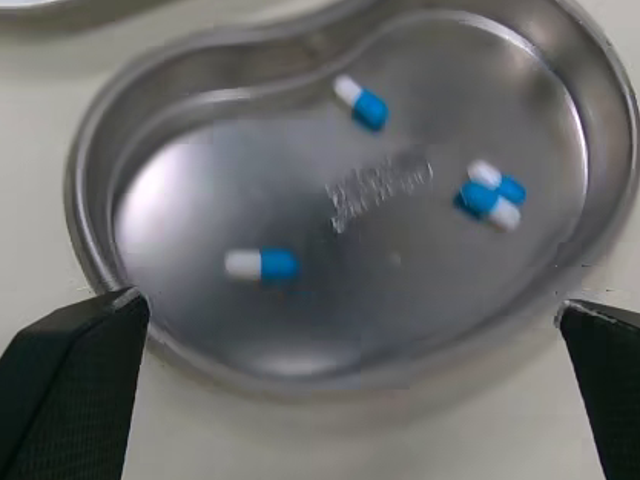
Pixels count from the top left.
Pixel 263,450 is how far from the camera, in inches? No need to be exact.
About 6in.

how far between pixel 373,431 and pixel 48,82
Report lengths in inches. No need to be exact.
It comes to 6in.

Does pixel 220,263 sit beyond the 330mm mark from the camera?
nope

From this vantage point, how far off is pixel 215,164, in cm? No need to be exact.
19cm or so.

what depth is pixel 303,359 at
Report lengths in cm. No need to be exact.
Its depth is about 17cm.

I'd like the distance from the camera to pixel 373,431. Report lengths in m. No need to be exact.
Around 0.17m.

